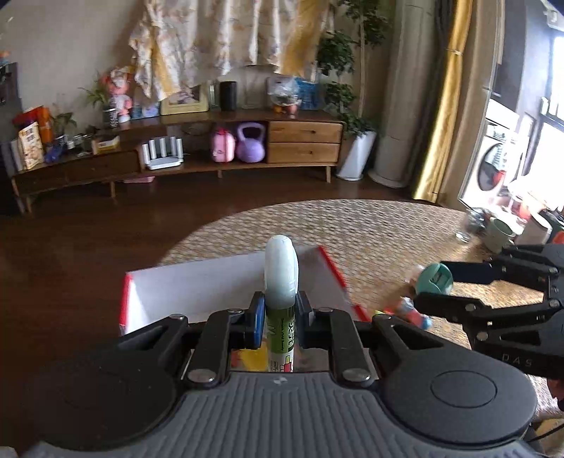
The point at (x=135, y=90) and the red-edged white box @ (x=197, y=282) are 1.75 metres apart.
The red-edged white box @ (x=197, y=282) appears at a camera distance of 0.36 metres.
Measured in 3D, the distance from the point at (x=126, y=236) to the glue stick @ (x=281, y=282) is 1.48 metres.
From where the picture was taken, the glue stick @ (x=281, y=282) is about 0.13 metres away.
